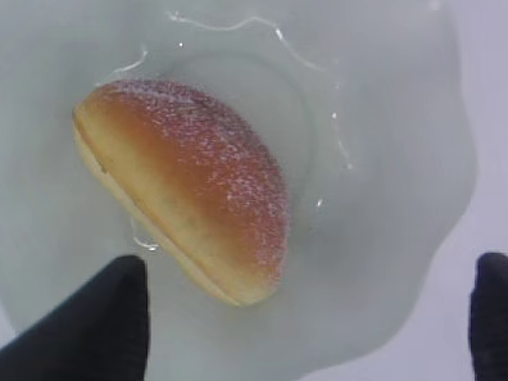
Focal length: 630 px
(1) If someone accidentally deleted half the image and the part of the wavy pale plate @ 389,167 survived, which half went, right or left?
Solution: left
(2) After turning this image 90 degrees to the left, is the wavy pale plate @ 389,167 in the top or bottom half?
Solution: top
